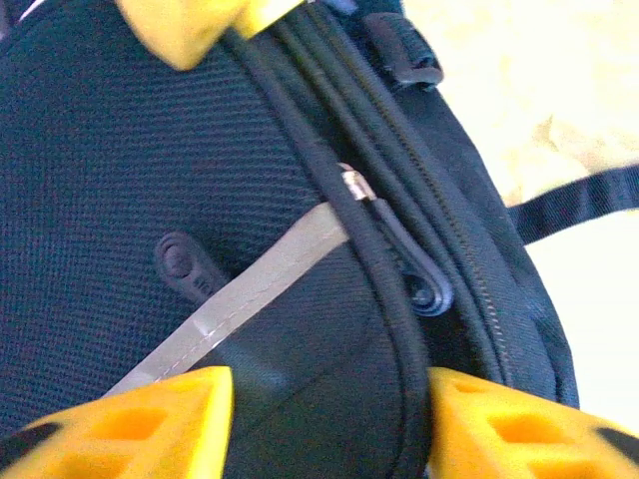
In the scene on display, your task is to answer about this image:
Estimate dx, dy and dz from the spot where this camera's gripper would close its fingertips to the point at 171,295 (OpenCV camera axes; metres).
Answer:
(-0.040, -0.015, 0.008)

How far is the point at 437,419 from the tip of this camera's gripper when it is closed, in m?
0.029

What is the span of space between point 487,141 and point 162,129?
197mm

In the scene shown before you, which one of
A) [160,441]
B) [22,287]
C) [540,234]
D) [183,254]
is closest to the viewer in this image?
[160,441]

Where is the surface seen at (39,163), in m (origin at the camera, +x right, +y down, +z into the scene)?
(-0.085, -0.023, 0.118)

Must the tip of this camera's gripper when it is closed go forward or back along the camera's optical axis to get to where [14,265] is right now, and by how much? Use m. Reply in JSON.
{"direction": "forward", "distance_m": 0.029}

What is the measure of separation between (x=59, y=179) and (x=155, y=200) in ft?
0.117

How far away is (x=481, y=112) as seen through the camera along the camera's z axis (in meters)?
0.241

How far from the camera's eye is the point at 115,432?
70 millimetres

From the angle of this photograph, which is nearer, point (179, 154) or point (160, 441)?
point (160, 441)

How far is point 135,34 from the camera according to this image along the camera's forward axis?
10.7 cm

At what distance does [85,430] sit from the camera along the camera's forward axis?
6.3 cm

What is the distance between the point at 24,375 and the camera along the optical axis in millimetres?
124

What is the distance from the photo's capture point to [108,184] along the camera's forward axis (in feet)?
0.360

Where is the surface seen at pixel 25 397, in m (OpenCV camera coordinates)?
(-0.094, 0.050, 0.124)

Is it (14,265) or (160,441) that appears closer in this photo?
(160,441)

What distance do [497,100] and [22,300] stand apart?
259mm

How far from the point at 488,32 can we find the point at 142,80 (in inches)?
9.28

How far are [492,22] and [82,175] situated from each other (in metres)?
0.263

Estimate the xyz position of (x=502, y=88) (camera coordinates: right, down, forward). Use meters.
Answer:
(0.114, -0.094, 0.243)

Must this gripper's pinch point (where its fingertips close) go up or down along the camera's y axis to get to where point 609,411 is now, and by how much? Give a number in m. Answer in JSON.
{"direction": "down", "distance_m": 0.056}

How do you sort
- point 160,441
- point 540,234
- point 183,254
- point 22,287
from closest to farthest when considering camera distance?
1. point 160,441
2. point 183,254
3. point 22,287
4. point 540,234

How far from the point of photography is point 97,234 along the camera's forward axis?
0.112m

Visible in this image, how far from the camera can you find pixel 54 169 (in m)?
0.116

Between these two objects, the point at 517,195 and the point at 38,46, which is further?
the point at 517,195

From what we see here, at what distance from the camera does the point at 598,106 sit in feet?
0.761

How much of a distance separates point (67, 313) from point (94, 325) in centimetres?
1.2
